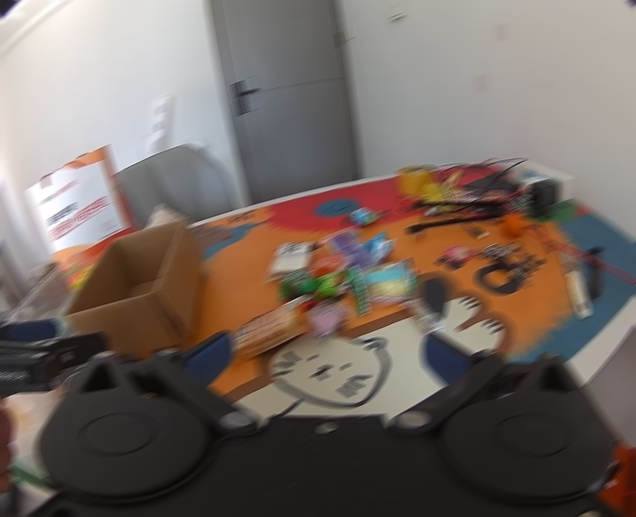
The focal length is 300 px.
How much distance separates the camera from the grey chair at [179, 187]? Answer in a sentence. The grey chair at [179, 187] sits about 1.010m away.
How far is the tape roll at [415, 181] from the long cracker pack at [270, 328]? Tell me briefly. Straight line: 0.452m.
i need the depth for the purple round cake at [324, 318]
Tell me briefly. 0.321m from the camera.
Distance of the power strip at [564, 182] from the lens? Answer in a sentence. It's roughly 0.451m from the lens.
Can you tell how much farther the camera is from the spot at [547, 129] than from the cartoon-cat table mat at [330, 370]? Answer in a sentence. The spot at [547, 129] is 0.264m farther back.
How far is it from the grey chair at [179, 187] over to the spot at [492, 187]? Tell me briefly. Best guess: 1.042m.
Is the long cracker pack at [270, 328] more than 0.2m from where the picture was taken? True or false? true
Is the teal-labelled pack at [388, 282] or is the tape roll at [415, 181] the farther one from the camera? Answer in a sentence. That would be the tape roll.
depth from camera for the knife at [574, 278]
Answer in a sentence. Its depth is about 0.321m.
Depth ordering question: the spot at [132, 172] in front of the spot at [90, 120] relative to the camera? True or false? true
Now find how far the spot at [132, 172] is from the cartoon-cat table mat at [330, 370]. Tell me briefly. Estimated: 1.043m.
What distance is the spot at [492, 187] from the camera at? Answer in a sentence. I'd say 0.620m.
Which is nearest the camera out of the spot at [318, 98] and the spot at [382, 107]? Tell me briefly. Looks like the spot at [382, 107].
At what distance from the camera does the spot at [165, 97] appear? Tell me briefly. Depth: 1.534m.
